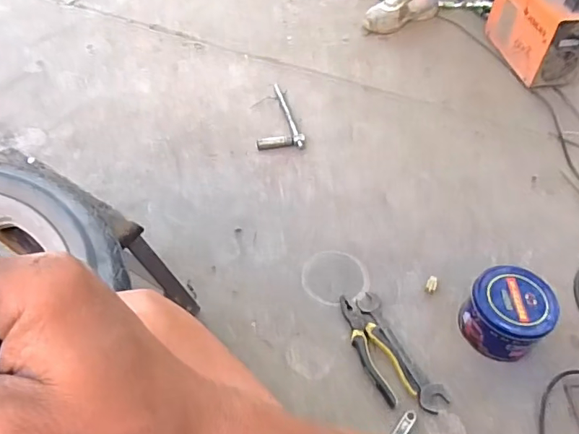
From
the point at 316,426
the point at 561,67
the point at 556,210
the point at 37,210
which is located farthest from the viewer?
the point at 561,67

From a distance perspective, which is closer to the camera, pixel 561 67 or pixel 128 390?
pixel 128 390

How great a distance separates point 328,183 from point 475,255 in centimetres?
31.7

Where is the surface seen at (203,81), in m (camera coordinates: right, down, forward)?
(-0.211, -0.330, 1.191)

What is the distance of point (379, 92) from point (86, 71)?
0.737 metres

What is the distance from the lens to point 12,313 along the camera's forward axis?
15.8 centimetres

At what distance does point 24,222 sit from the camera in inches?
21.49

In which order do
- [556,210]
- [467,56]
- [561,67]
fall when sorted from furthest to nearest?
[467,56] → [561,67] → [556,210]

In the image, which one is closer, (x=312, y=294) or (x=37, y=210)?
(x=37, y=210)

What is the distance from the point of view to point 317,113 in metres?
1.135

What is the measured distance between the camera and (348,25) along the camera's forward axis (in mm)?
1361

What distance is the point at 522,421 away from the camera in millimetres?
717

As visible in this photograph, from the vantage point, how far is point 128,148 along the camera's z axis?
106.1 centimetres

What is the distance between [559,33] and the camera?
1.081 metres

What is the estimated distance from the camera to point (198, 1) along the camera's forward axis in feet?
4.641

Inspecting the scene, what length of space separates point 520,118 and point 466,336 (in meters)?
0.592

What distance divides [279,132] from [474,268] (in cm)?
49.7

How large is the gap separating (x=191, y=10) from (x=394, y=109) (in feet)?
2.164

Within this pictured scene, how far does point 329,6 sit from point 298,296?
94.1cm

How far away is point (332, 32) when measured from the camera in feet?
4.398

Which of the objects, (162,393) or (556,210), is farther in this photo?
(556,210)

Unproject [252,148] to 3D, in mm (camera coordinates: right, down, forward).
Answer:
(-82, -150, 1069)

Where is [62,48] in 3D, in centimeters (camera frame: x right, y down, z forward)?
(-59.6, -44.3, 127.1)
